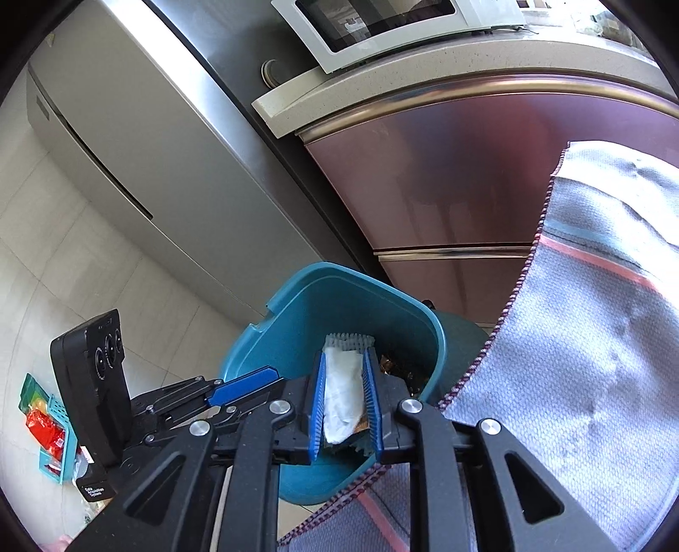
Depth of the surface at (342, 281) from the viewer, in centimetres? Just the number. 26.7
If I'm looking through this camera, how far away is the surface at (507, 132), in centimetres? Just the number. 25.3
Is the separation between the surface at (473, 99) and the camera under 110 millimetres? No
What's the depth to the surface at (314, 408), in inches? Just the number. 3.2
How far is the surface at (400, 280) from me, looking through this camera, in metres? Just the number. 0.631
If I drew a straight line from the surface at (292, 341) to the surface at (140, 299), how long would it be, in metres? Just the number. 1.076
